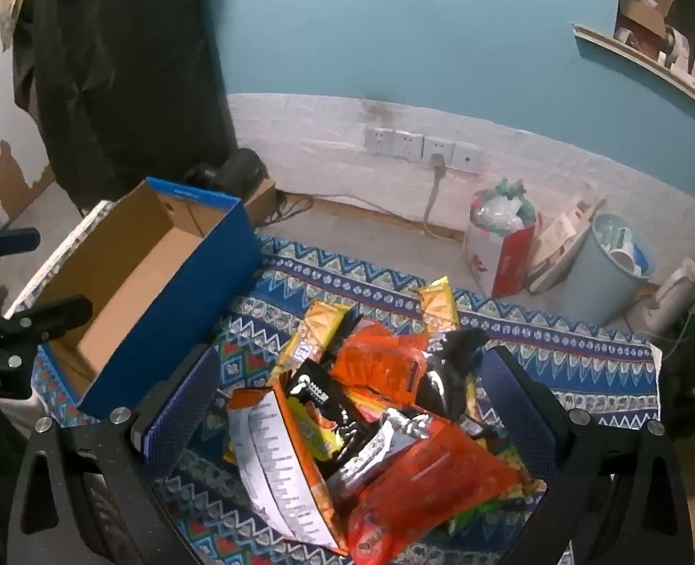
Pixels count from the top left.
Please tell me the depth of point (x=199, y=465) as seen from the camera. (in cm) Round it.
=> 27 cm
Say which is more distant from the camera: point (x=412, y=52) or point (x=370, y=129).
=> Point (x=370, y=129)
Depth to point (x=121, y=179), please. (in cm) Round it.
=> 67 cm
